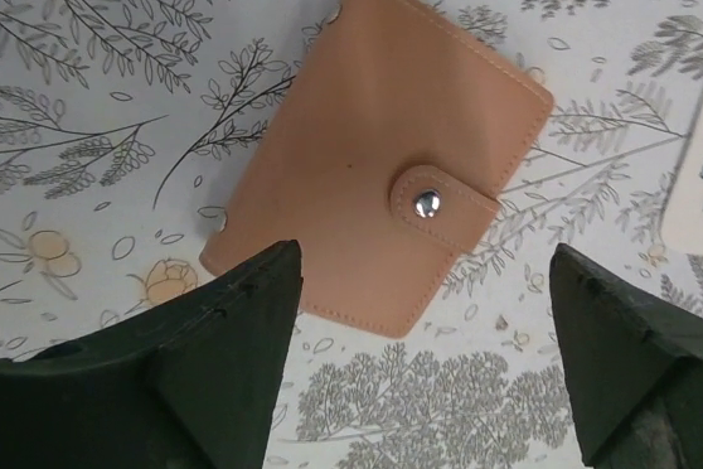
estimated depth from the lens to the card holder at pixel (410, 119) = 17.0 cm
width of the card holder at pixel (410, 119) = 7.9 cm
